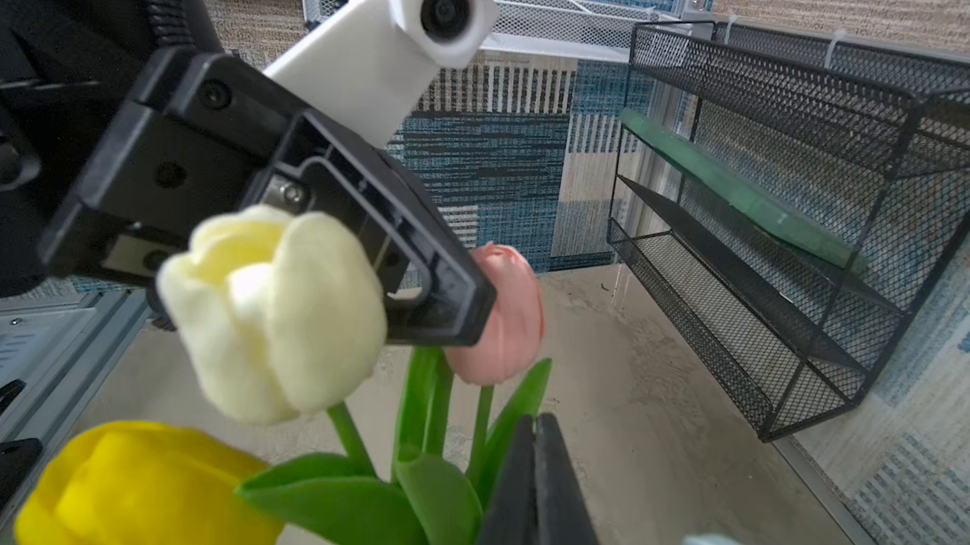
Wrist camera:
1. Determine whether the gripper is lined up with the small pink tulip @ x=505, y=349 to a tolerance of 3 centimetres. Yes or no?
yes
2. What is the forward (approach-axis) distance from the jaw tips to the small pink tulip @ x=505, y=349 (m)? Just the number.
0.02
